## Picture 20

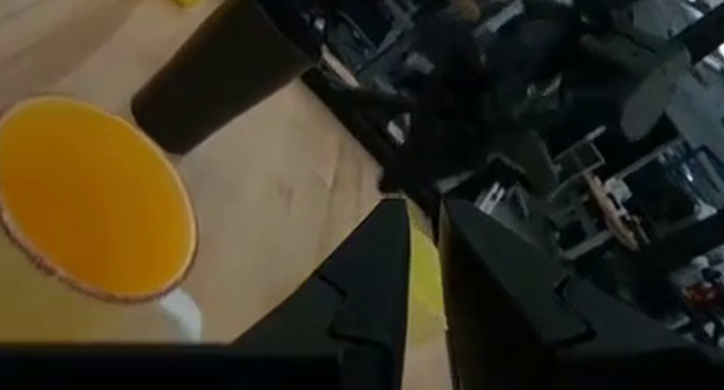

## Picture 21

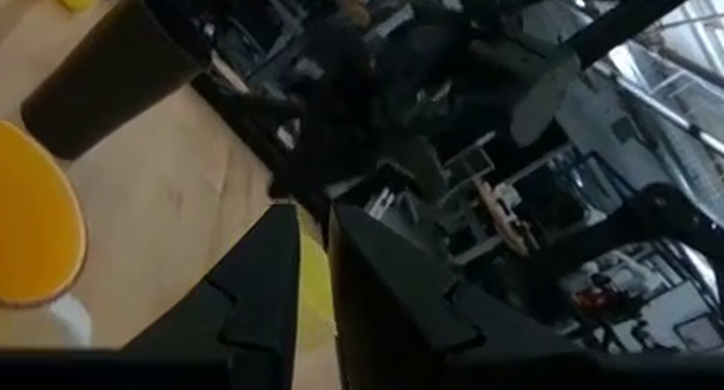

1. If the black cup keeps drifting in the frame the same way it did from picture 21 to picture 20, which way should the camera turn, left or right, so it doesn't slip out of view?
right
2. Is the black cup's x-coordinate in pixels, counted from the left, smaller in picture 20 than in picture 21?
no
